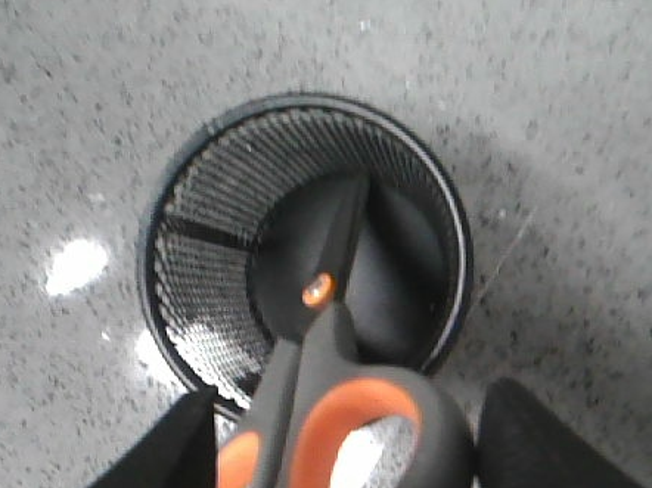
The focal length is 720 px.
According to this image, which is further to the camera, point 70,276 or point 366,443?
point 70,276

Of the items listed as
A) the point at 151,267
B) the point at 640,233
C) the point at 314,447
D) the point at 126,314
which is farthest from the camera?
the point at 126,314

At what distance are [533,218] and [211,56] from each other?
0.147 m

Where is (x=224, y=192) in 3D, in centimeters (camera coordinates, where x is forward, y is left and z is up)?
(23.0, 3.2, 1.6)

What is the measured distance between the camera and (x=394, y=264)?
27.7 centimetres

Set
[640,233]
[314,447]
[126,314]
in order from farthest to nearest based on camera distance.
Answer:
[126,314] > [640,233] > [314,447]

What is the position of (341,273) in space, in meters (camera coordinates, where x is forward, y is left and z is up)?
(0.218, -0.005, -0.009)

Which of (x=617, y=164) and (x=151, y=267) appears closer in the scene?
(x=151, y=267)

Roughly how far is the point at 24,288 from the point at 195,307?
0.379 ft

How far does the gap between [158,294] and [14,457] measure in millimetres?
144

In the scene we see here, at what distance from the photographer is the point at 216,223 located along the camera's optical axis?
239mm

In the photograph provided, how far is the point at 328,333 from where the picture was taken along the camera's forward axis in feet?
0.554

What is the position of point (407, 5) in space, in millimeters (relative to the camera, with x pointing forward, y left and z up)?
(291, -33, 96)

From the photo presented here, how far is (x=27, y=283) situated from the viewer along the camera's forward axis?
30.6 cm

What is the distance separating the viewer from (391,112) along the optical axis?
0.288m

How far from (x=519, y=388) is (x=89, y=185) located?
23.9cm

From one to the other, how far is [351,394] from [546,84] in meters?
0.190

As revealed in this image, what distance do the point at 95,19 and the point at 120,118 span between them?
4.5 centimetres

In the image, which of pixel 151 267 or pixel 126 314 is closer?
pixel 151 267

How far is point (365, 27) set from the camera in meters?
0.293

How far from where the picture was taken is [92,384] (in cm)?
29.7

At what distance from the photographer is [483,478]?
0.369ft

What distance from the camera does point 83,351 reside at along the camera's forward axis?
11.78 inches
